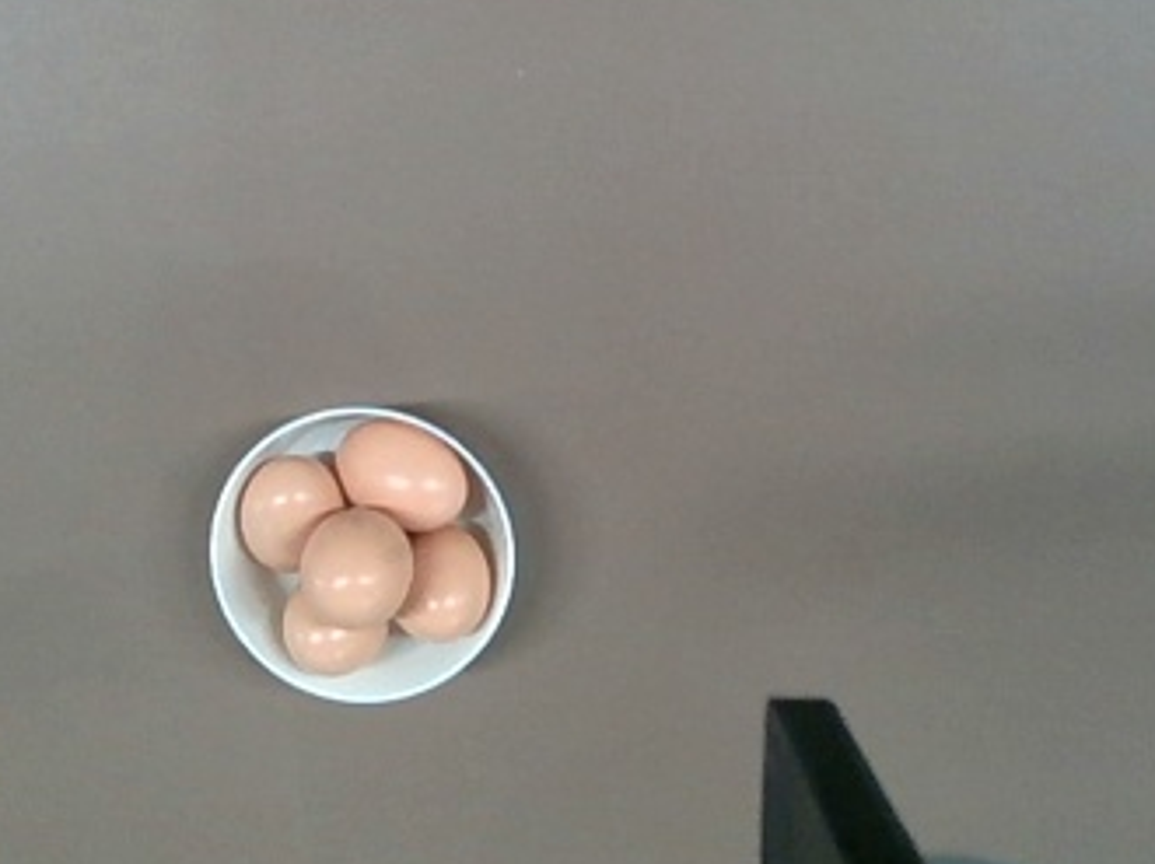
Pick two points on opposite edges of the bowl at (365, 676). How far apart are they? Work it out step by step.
Physical span ≈ 12.3 cm
Edge pixels: (208, 556), (516, 556)
Span in the image = 516 - 208 = 308 px
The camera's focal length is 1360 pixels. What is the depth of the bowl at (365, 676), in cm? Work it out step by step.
Distance from the camera = focal length × physical span / span in the image = 1360 × 12.3 / 308 = 54.3 cm
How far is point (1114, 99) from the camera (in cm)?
54.6
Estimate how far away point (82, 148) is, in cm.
56.6
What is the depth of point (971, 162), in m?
0.551
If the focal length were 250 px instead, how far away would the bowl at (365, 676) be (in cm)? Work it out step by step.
Distance from the camera = focal length × physical span / span in the image = 250 × 12.3 / 308 = 10.0 cm
